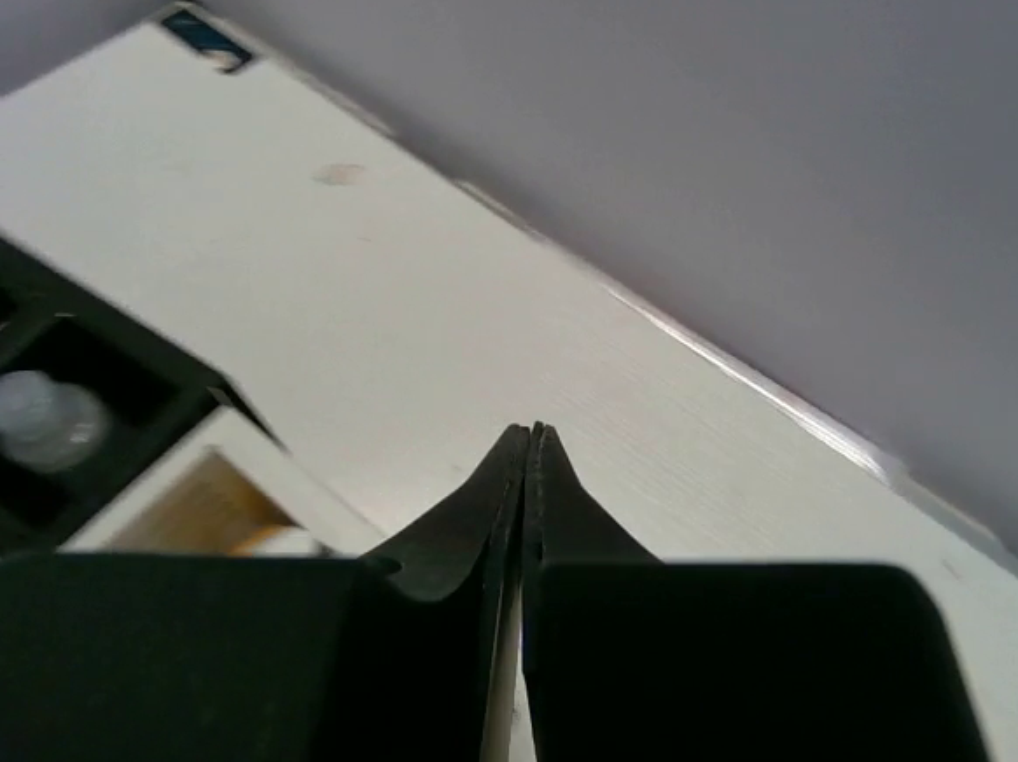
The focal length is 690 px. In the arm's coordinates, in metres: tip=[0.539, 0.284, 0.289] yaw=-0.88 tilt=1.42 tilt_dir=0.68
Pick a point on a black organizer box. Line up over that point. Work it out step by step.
Black organizer box: pixel (63, 331)
Going straight down, the gripper lands at: (526, 642)
Offset right in the image: about -0.221 m
Offset up in the image: about 0.114 m
Image right, in the arm's axes = (cos(yaw), sin(yaw)) = (cos(-0.88), sin(-0.88)) = (0.637, -0.771)
Image up, in the arm's axes = (-sin(yaw), cos(yaw)) = (0.771, 0.637)
Move = offset right * image right + offset up * image up = -0.221 * (0.637, -0.771) + 0.114 * (0.771, 0.637) = (-0.053, 0.243) m
New position = tip + move = (0.539, 0.284) + (-0.053, 0.243) = (0.486, 0.527) m
Distance to move = sqrt((-0.053)^2 + 0.243^2) = 0.249 m
Lined up already (within 0.02 m)? 0.249 >= 0.02, so no
